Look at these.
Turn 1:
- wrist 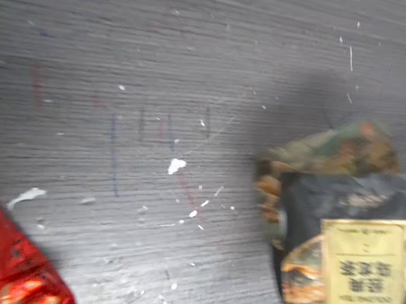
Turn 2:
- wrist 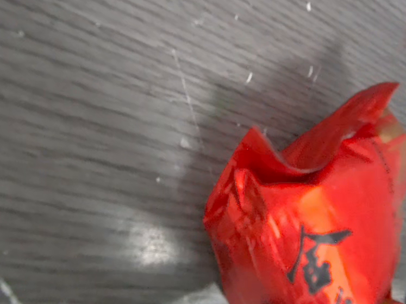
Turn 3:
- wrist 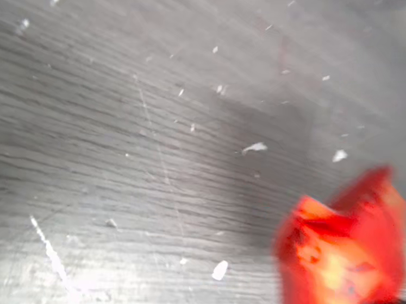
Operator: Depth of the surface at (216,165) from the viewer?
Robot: 176 millimeters.
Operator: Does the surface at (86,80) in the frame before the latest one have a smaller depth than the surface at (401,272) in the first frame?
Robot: Yes.
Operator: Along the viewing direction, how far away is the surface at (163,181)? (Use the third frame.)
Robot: 160 millimeters.
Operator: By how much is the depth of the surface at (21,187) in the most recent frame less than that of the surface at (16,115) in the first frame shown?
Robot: 35 millimeters.
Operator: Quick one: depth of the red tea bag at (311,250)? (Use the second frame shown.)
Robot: 81 millimeters.
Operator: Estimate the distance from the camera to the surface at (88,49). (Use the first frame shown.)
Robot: 174 millimeters.
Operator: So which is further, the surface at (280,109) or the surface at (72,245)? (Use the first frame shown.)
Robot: The surface at (280,109).
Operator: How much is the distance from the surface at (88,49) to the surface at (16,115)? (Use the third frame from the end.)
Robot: 44 millimeters.
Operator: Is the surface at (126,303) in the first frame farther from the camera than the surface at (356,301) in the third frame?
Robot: Yes.
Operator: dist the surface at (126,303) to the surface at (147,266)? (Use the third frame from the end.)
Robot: 20 millimeters.
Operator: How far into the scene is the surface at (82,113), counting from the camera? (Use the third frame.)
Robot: 134 millimeters.
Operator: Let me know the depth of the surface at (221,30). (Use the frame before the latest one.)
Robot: 90 millimeters.
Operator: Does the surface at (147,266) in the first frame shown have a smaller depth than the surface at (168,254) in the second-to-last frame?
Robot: No.
